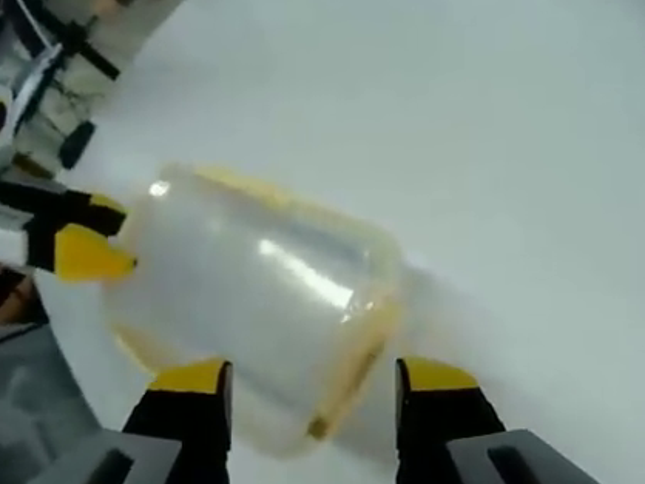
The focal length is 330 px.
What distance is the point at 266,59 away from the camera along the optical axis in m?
0.318

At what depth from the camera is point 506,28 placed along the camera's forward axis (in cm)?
21.4

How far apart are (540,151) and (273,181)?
199mm

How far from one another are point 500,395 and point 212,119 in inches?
13.65

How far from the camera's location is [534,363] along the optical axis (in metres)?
0.144

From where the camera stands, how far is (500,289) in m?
0.165

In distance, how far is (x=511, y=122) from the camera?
191 mm

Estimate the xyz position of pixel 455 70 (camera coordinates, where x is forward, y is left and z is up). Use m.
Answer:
(0.221, -0.110, 0.135)

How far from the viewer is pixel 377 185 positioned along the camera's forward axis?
0.216 metres

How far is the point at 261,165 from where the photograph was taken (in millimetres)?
263

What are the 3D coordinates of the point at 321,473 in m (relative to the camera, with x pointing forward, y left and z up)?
(0.166, -0.001, -0.146)

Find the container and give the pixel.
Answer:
(260, 296)

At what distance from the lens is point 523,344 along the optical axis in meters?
0.150

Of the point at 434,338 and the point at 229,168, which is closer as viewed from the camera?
the point at 434,338

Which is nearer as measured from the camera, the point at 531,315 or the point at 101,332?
the point at 531,315

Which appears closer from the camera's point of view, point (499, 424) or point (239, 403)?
point (499, 424)

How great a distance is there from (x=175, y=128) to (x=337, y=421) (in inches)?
13.50
